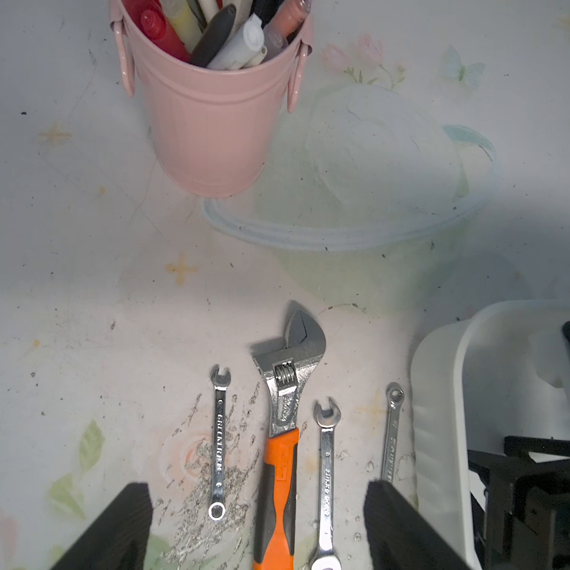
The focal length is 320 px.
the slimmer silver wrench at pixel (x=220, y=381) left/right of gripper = Left.
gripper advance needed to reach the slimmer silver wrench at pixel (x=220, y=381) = 129 mm.
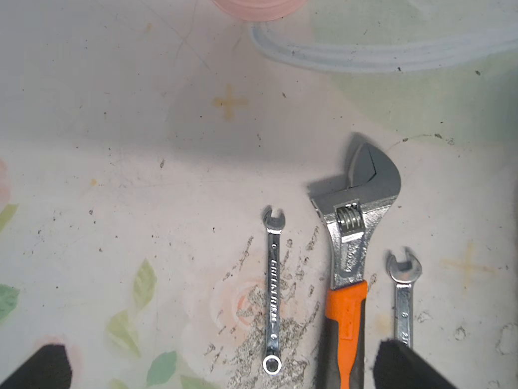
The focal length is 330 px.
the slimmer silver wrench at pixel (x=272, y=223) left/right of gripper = Right.
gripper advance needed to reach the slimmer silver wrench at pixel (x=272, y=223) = 123 mm.
